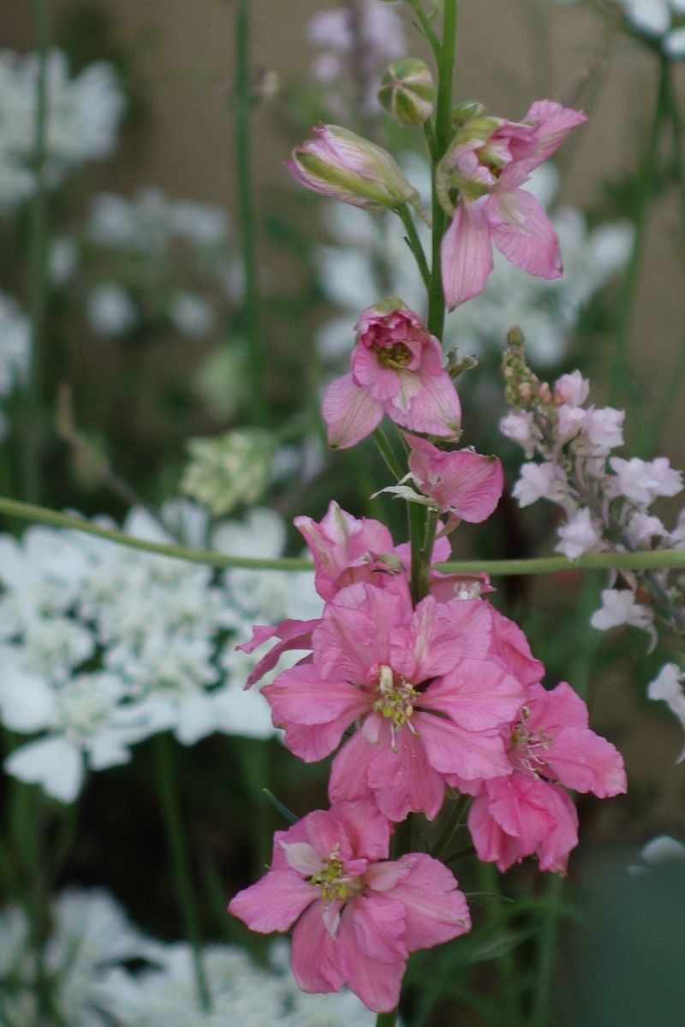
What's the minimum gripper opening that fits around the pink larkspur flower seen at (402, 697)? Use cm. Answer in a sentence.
The estimated width of the pink larkspur flower seen at (402, 697) is 3.7 cm.
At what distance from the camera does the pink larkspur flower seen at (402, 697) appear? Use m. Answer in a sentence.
The pink larkspur flower seen at (402, 697) lies at roughly 0.279 m from the camera.
